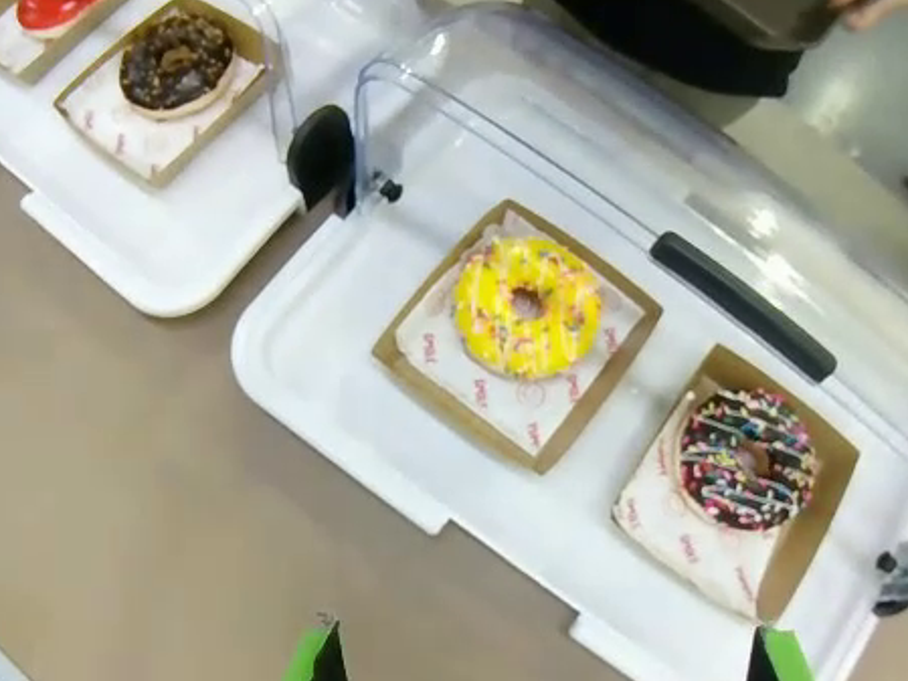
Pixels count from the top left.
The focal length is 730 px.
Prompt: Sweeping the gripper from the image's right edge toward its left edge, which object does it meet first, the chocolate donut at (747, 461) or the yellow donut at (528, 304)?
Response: the chocolate donut

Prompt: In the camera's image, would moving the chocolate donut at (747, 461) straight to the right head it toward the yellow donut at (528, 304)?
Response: no

